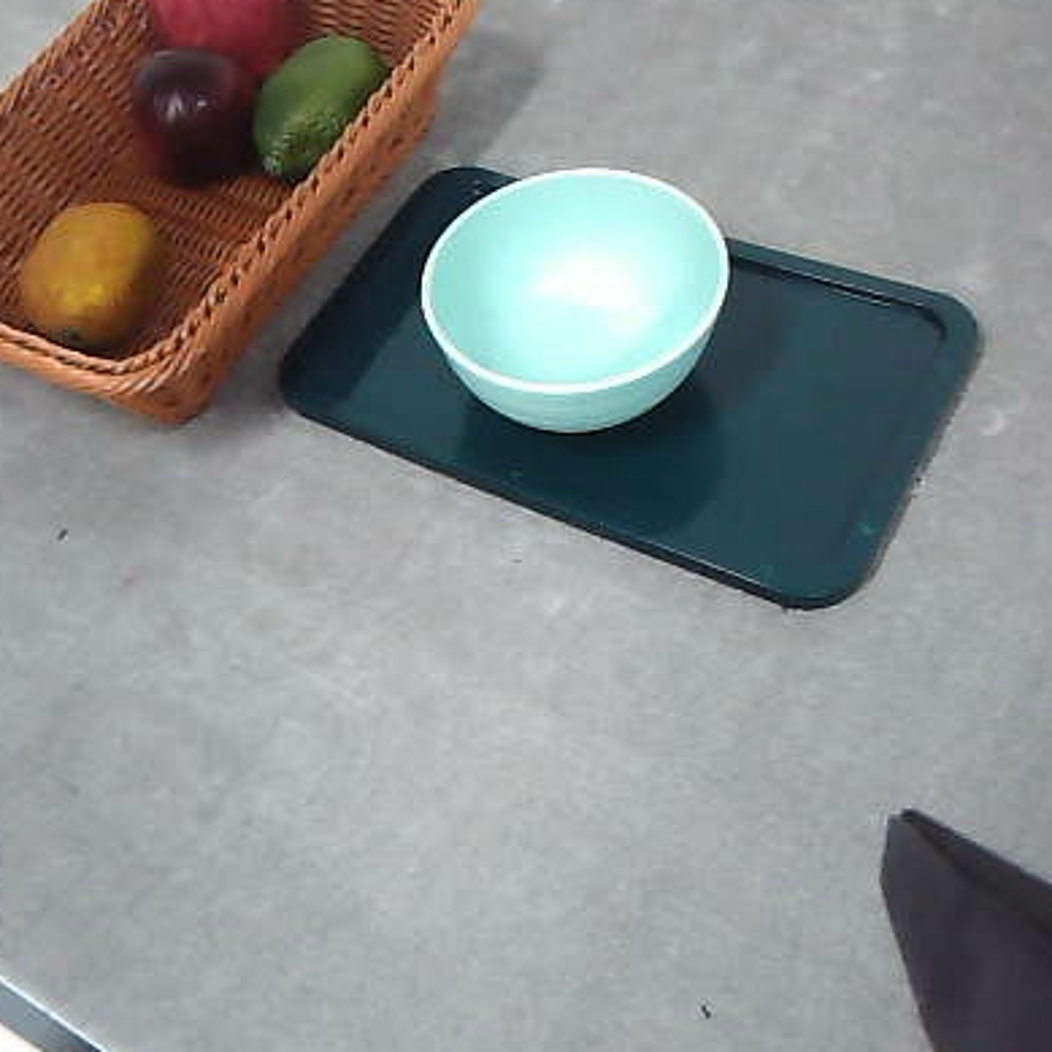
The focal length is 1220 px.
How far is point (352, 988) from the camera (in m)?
0.400
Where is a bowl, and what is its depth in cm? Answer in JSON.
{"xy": [571, 293], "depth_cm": 52.2}
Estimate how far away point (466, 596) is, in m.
0.473
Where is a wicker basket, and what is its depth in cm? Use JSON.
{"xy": [50, 144], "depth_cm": 59.9}
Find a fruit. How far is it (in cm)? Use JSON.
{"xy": [325, 79], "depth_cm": 56.3}
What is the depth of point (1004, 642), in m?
0.432
